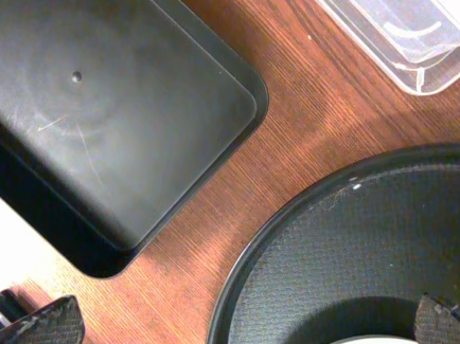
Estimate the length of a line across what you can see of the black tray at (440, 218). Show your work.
Physical size ≈ 14.7 cm
Opposite edges: (364, 160), (413, 334)
Size in the image = √((413 - 364)² + (334 - 160)²) = 181 px
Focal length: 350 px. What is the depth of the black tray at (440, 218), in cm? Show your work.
Depth = focal length × physical size / size in the image = 350 × 14.7 / 181 = 28.4 cm
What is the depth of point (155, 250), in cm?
28.5
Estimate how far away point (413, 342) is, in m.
0.267
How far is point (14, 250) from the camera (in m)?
0.294
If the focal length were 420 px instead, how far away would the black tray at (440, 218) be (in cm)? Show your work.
Depth = focal length × physical size / size in the image = 420 × 14.7 / 181 = 34.1 cm
